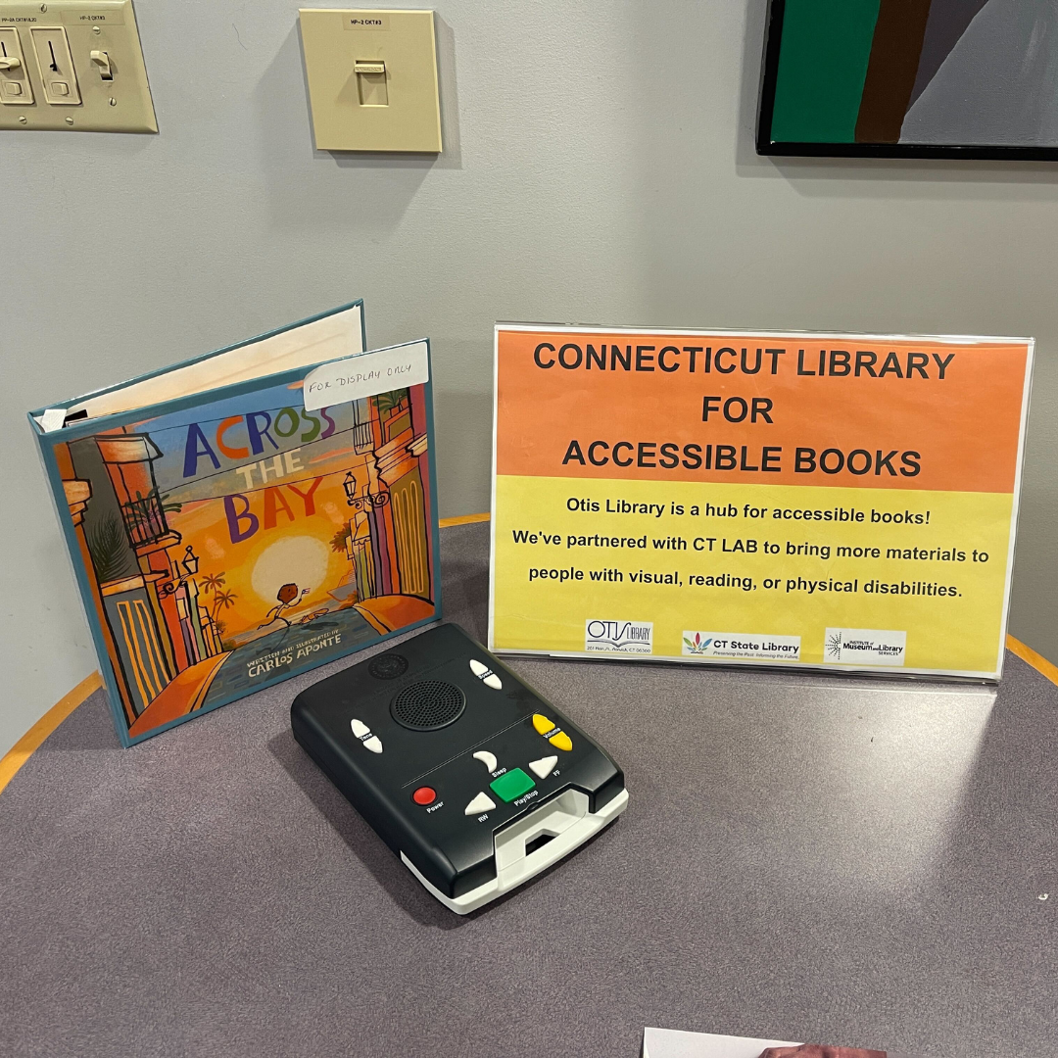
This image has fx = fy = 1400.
Q: distance between the beige light switch plate at [372, 79] and the children's book at [249, 514]? Spell it out. fifteen inches
length the white label tape on book at [366, 375] please
Spell it out. four inches
How far off is the white label tape on book at [366, 375] from whoever took this picture? Spell it out. forty inches
the children's book at [249, 514] how wide
Spell it out. ten inches
will need to grip the beige light switch plate at [372, 79], how wide is it
Spell it out. four inches
